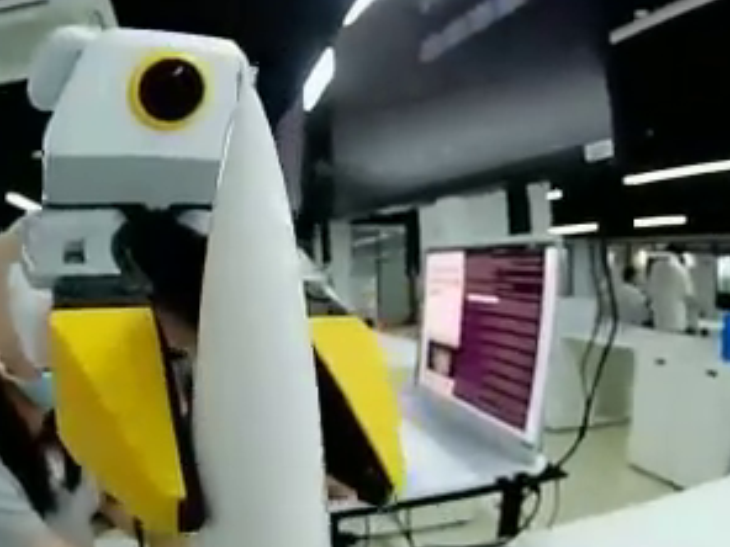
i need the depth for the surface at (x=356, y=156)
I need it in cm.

86.4 cm

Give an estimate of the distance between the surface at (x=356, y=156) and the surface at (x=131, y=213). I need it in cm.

72.2 cm

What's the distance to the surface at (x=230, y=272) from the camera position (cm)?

7.4 cm

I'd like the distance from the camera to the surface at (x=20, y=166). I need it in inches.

171.0 in

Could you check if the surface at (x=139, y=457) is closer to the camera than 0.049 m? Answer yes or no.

No

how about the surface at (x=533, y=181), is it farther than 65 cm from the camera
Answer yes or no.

No

